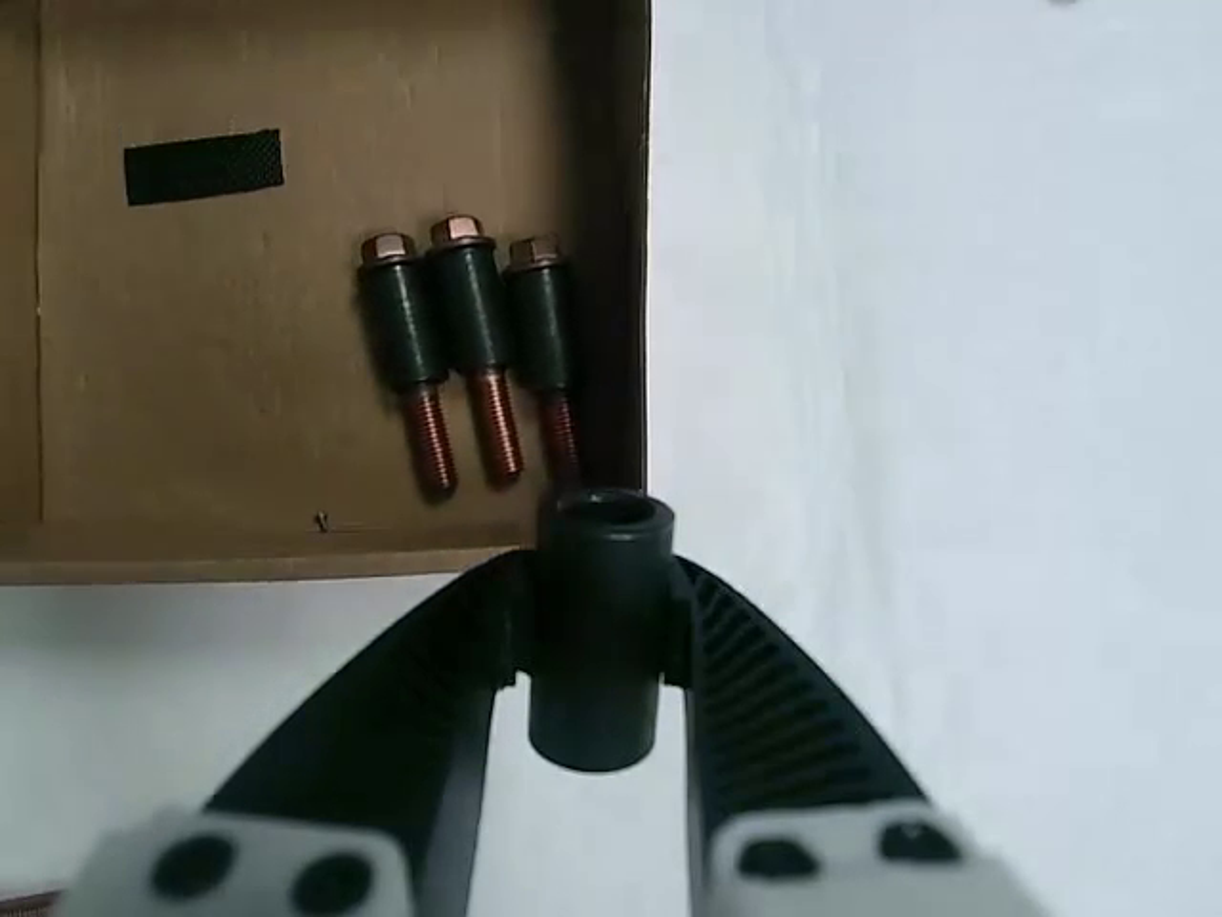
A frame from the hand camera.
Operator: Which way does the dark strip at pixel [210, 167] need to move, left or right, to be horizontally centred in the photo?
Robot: right
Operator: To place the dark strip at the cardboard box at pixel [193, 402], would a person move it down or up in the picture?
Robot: down
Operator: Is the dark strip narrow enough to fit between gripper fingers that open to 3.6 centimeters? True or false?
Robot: true
